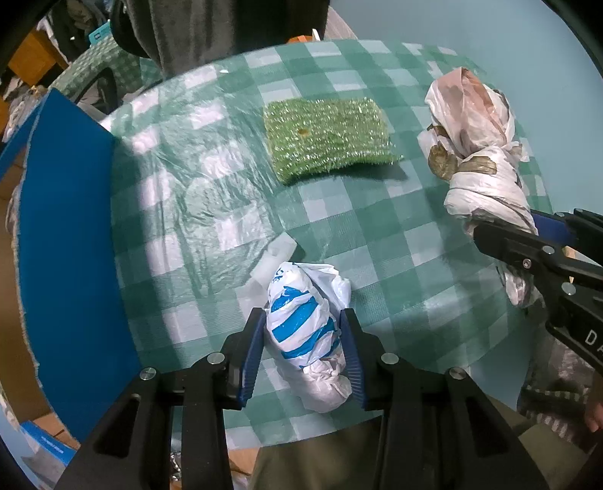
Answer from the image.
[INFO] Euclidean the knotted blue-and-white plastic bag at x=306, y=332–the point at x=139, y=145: 23.2 cm
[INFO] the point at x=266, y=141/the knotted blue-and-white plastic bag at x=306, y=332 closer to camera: the knotted blue-and-white plastic bag at x=306, y=332
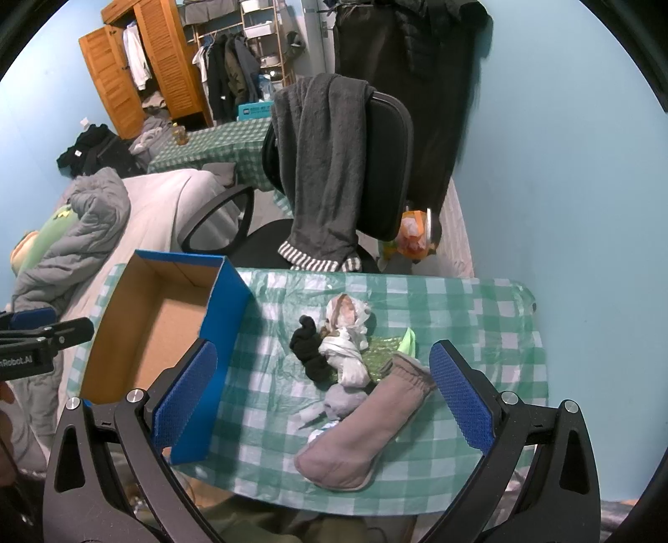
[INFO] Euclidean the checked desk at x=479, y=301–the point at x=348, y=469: 34.3 cm
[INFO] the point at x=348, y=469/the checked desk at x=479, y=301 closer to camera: the point at x=348, y=469
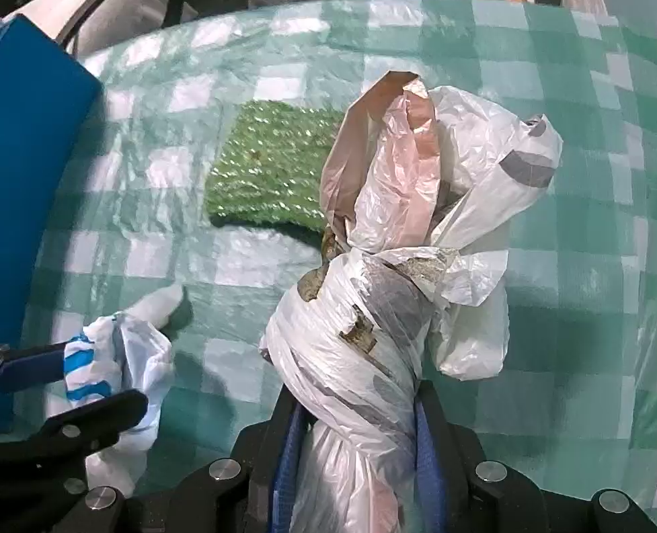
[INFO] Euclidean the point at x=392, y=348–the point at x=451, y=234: 3.1 cm
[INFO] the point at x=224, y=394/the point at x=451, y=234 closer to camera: the point at x=451, y=234
